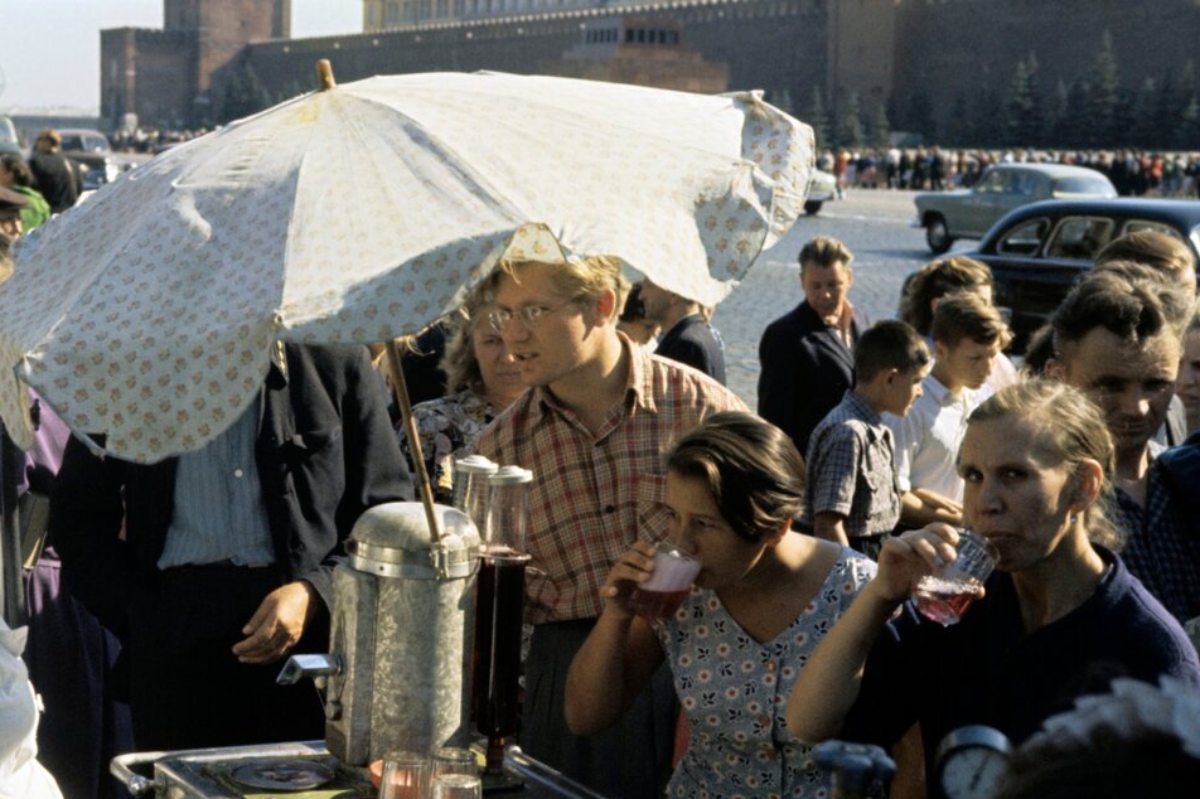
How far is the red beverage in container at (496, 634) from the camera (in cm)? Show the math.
Edges: (502, 551), (493, 739)
Physical size ≈ 29.1 cm
Size in pixels = √((502 - 493)² + (739 - 551)²) = 188 px
Focal length ≈ 1750 px
Distance = focal length × physical size / size in pixels = 1750 × 29.1 / 188 = 270.9 cm
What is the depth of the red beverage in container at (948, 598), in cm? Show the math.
Edges: (913, 593), (983, 593)
Physical size ≈ 9.5 cm
Size in pixels = 983 - 913 = 70 px
Distance = focal length × physical size / size in pixels = 1750 × 9.5 / 70 = 237.5 cm
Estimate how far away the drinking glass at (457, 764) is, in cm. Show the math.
Edges: (433, 764), (482, 765)
Physical size ≈ 6.7 cm
Size in pixels = √((482 - 433)² + (765 - 764)²) = 49 px
Distance = focal length × physical size / size in pixels = 1750 × 6.7 / 49 = 239.3 cm
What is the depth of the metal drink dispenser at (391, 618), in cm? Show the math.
Edges: (380, 504), (380, 759)
Physical size ≈ 37.8 cm
Size in pixels = 759 - 504 = 255 px
Distance = focal length × physical size / size in pixels = 1750 × 37.8 / 255 = 259.4 cm
